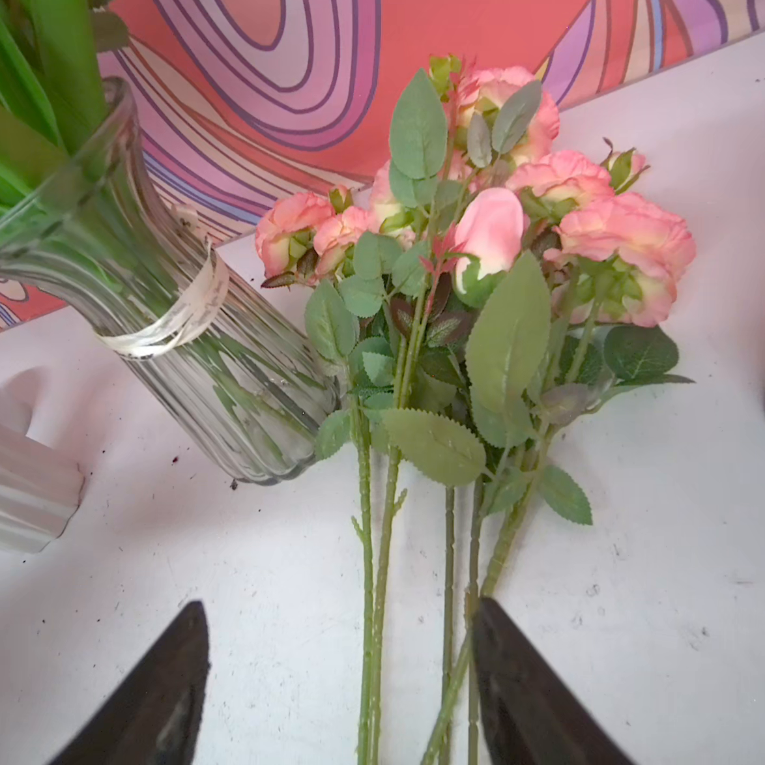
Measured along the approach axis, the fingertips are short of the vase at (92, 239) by 10.9 centimetres.
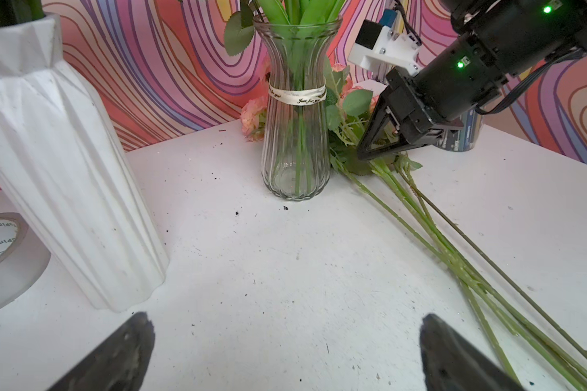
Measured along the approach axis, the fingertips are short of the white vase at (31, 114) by 9.7 centimetres.
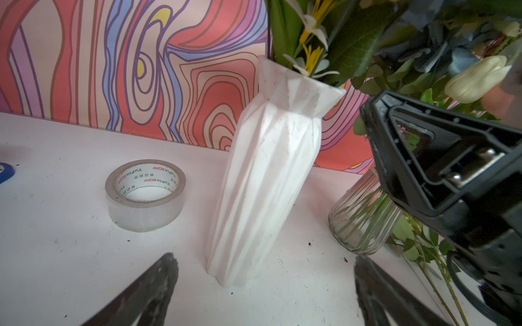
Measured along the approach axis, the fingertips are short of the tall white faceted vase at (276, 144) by 6.5 centimetres.
